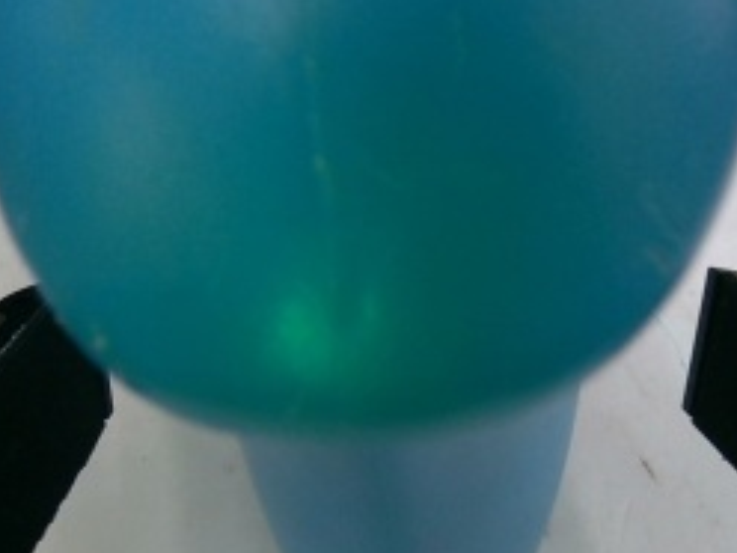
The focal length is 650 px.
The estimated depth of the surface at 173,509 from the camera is 169 mm.
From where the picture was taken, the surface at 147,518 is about 168 mm away.
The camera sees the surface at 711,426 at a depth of 97 mm.
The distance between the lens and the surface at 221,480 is 172 mm.
